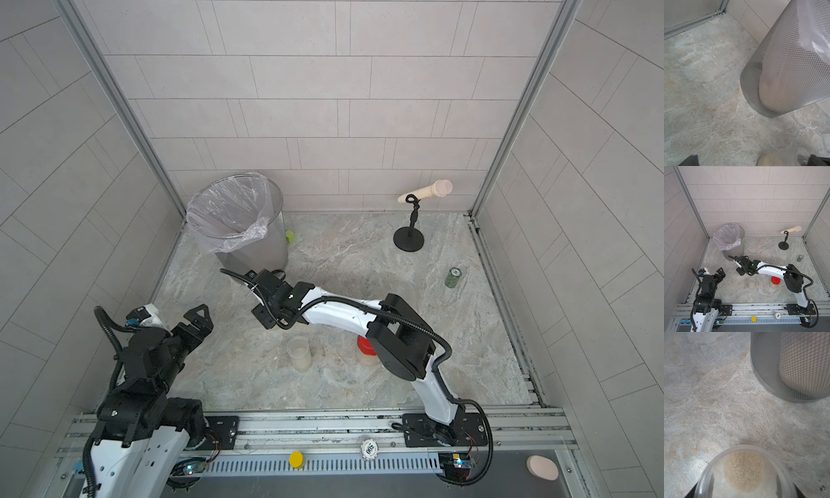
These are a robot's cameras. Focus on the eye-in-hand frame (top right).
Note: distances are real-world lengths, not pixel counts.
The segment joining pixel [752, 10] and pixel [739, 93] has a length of 0.413 m.
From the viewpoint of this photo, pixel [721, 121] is 0.280 m away.
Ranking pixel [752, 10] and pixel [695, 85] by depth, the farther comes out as pixel [752, 10].
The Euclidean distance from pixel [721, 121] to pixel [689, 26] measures 0.301 m.
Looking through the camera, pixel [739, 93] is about 0.352 m away.
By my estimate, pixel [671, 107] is 0.241 m from the camera.
